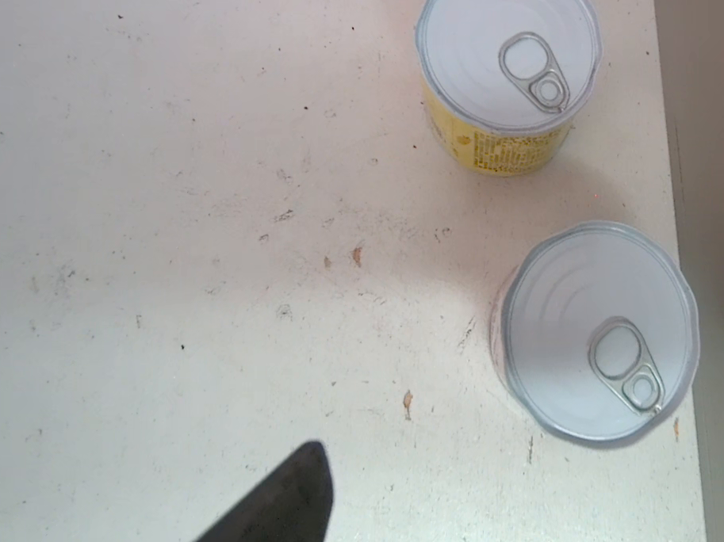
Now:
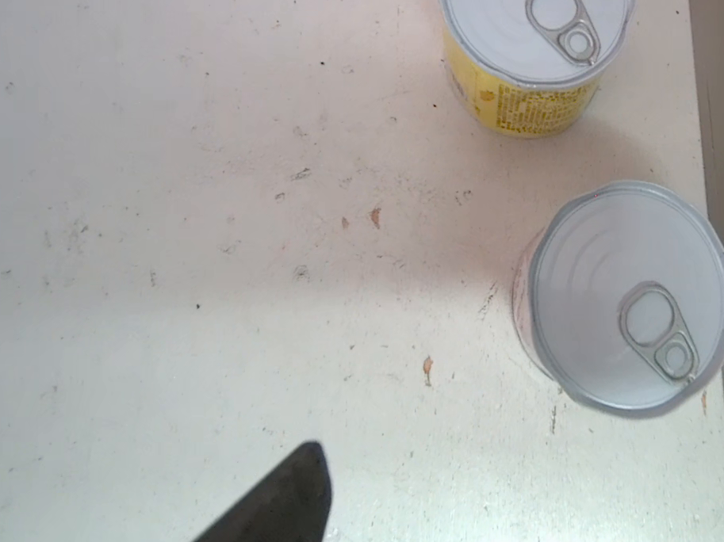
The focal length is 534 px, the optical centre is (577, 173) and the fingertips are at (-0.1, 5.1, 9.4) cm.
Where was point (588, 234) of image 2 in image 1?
[559, 271]
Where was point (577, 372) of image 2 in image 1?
[551, 403]
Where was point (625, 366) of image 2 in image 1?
[595, 398]
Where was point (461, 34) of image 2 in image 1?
[438, 84]
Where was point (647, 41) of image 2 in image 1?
[618, 81]
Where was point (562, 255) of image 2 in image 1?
[535, 291]
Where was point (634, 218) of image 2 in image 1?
[603, 256]
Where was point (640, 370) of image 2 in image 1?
[609, 402]
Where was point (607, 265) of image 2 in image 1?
[578, 300]
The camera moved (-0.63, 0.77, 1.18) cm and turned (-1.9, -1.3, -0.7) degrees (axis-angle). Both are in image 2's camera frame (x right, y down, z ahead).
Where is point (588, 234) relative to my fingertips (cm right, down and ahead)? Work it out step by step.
Same point in image 1: (559, 271)
Lens distortion: small, but non-square pixels can throw off triangulation
Estimated depth ≈ 18.3 cm
Right of the camera ≈ 0.4 cm
Down from the camera ≈ 1.9 cm
Offset = (right, down, depth) - fingertips = (0.4, 1.9, 18.3) - (-0.1, 5.1, 9.4) = (0.5, -3.2, 8.9) cm
Between the fingers? no
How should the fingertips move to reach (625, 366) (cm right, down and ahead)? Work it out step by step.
Same point in image 1: (595, 398)
Lens distortion: small
Without the rotation = (595, 398) rotated by (1.9, 1.3, 0.7) degrees = (604, 378)
Disparity in x = 604 - 625 = -21 px
Pixels from centre = 604 - 577 = 27 px
Depth = (focal length · move right - pixels from centre · move ahead) / disparity = (534 · (-0.63) - 27 · 1.18) / (-21) = (-336.42 - 31.86) / (-21) = -368.28 / (-21) = 17.5 cm
Right of the camera ≈ 1.6 cm
Down from the camera ≈ 5.9 cm
Offset = (right, down, depth) - fingertips = (1.6, 5.9, 17.5) - (-0.1, 5.1, 9.4) = (1.7, 0.8, 8.1) cm
Between the fingers? no
